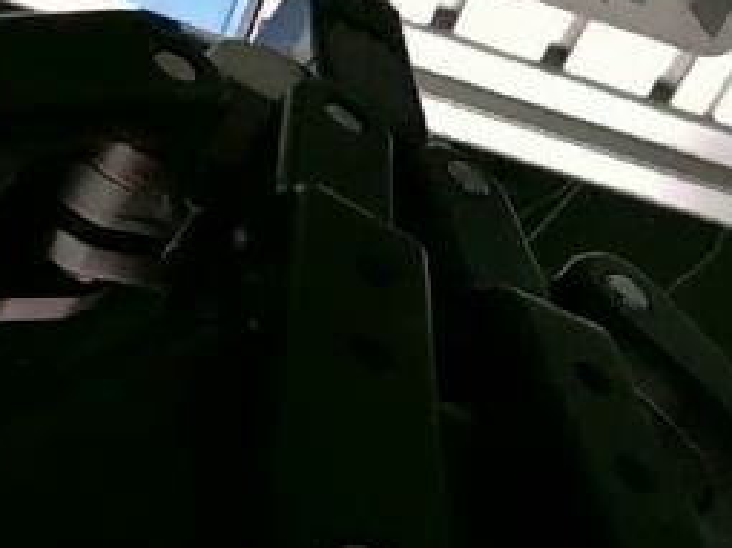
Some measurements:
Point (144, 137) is 238 millimeters above the tabletop.
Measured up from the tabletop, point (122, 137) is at 239 millimeters.
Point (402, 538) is 284 millimeters above the tabletop.
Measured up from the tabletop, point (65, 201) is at 240 millimeters.
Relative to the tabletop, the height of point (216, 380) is 266 millimeters.
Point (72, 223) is 240 millimeters above the tabletop.
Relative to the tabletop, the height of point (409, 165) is 222 millimeters.
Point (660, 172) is 0 millimeters above the tabletop.
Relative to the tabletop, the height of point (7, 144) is 248 millimeters.
